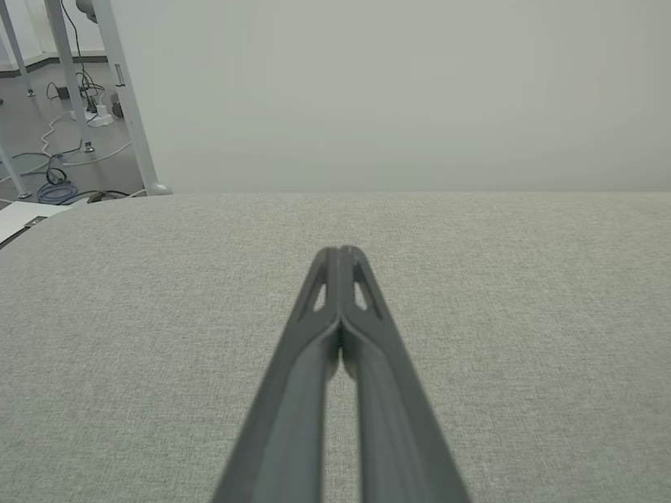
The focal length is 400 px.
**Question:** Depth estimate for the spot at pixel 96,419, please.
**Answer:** 23.6 cm.

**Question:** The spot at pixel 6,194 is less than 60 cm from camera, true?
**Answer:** No.

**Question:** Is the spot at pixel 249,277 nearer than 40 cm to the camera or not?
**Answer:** Yes.

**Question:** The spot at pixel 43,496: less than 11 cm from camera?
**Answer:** No.

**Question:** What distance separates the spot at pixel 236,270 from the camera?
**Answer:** 33.8 cm.

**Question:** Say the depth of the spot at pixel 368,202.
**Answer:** 44.6 cm.

